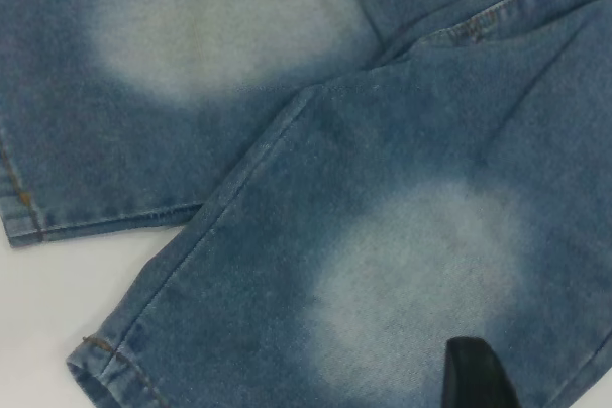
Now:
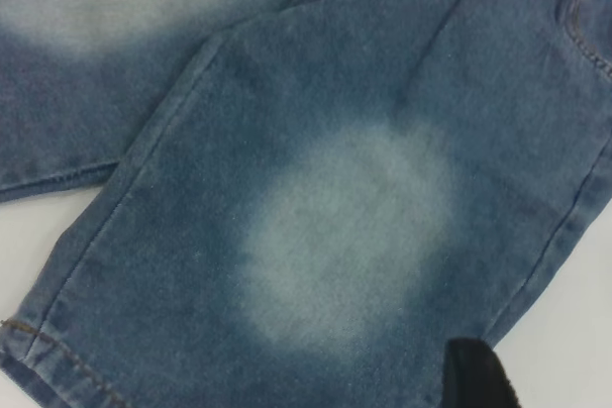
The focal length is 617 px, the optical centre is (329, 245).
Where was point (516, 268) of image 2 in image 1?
[586, 339]
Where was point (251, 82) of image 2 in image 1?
[335, 134]
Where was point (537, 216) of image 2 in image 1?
out of view
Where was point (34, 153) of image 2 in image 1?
[132, 185]
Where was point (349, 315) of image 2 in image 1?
[409, 368]
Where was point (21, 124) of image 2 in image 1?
[123, 159]
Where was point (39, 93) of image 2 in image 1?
[143, 132]
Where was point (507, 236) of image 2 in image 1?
[578, 306]
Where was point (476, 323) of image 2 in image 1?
[539, 392]
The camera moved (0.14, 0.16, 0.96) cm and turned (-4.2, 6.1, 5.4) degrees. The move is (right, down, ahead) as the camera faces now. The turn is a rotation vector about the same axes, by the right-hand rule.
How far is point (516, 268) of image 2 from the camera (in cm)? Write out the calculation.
Same point in image 1: (586, 339)
Lens distortion: small
With the camera's turn undone = (586, 339) rotated by (4.2, -6.1, -5.4) degrees = (516, 270)
Disparity in y = 270 − 268 = 2 px, too small to triangulate
Depth ≈ 38.0 cm
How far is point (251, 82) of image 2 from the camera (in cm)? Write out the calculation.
Same point in image 1: (335, 134)
Lens distortion: small
With the camera's turn undone = (335, 134) rotated by (4.2, -6.1, -5.4) degrees = (256, 89)
Disparity in y = 89 − 82 = 7 px, too small to triangulate
Depth ≈ 35.7 cm
